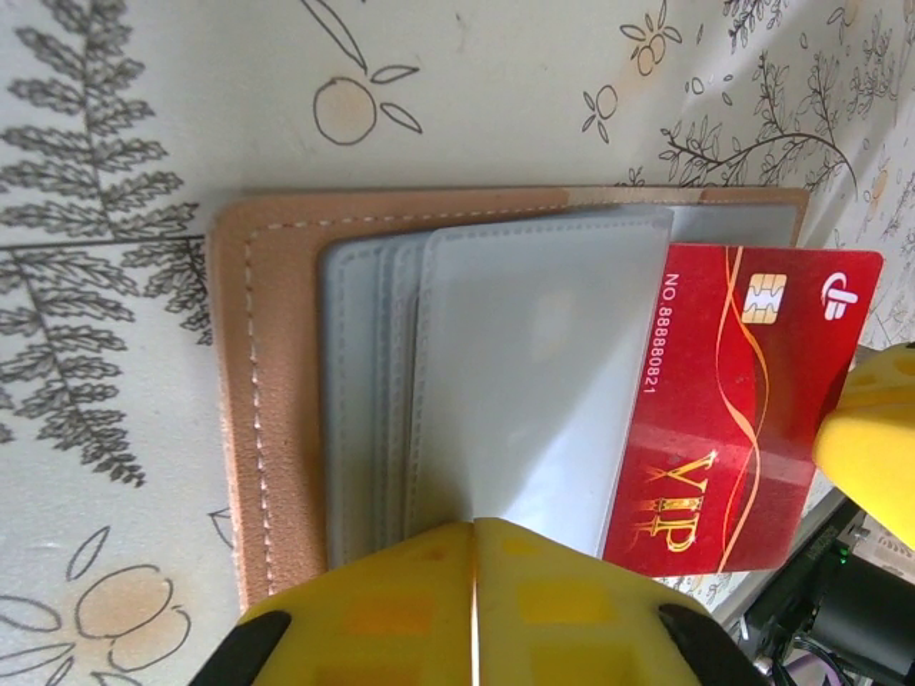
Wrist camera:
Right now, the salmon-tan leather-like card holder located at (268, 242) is 6.0 cm from the gripper tips.
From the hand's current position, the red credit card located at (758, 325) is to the right.
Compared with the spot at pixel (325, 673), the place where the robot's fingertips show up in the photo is higher.
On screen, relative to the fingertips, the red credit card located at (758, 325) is higher.
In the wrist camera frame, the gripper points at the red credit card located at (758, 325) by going up.
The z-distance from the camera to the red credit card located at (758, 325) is 11.4 cm.
